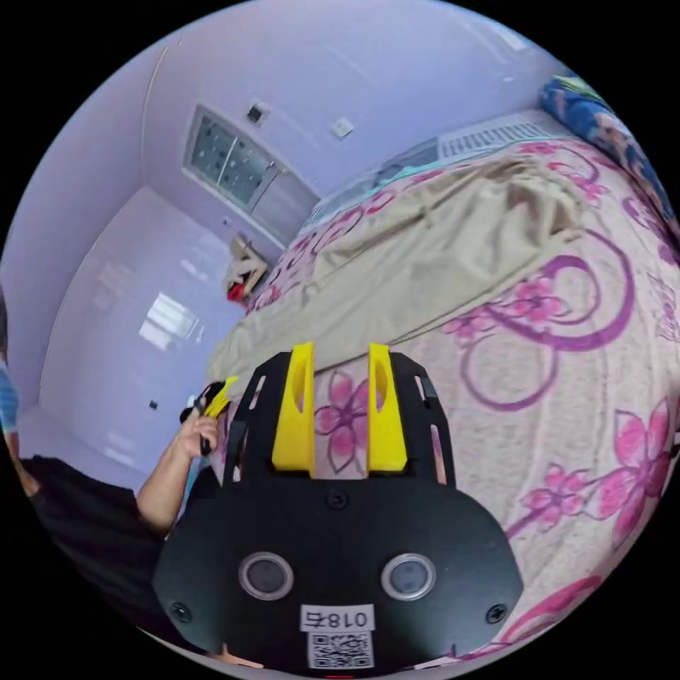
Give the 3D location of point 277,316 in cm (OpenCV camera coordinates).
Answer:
(-17.5, -8.1, 52.4)

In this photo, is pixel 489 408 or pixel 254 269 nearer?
pixel 489 408

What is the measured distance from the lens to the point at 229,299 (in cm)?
206.0

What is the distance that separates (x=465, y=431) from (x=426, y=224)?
0.307 m

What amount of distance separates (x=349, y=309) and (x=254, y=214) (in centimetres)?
183.7

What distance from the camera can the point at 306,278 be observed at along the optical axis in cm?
51.2

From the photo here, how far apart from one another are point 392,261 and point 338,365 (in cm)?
18.3

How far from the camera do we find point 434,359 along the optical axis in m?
0.179

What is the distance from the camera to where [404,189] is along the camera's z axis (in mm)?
395

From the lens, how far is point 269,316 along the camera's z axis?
56.1 centimetres

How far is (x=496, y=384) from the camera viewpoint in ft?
0.422

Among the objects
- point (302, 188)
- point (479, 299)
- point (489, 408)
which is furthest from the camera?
point (302, 188)

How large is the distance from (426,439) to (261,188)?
1.810 meters

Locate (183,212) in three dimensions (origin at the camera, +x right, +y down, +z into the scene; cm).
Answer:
(-192.3, -161.9, 162.5)

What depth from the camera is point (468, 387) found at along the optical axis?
0.473 ft

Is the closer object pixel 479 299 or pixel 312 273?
pixel 479 299

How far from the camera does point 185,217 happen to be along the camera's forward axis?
166.7 centimetres

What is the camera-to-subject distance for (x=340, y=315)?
321 millimetres

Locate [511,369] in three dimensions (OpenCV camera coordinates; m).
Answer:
(0.134, 0.018, 0.124)

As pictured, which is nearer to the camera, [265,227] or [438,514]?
[438,514]

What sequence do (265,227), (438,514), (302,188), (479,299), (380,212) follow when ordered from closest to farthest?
1. (438,514)
2. (479,299)
3. (380,212)
4. (302,188)
5. (265,227)

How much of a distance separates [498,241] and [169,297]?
2611 millimetres

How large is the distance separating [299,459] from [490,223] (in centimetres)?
31.8
